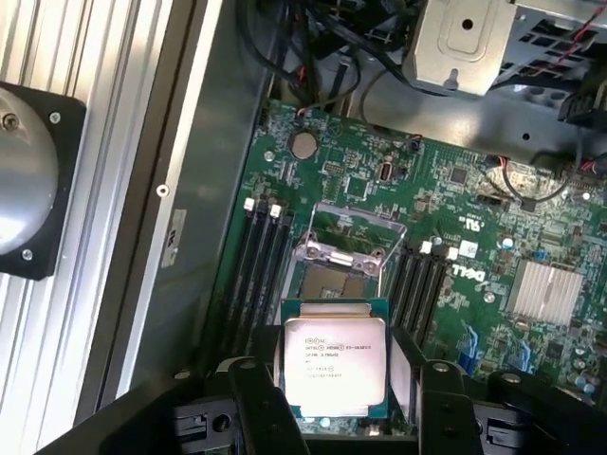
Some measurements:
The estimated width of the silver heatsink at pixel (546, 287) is 46 mm.
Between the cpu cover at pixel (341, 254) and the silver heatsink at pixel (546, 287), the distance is 155 mm.
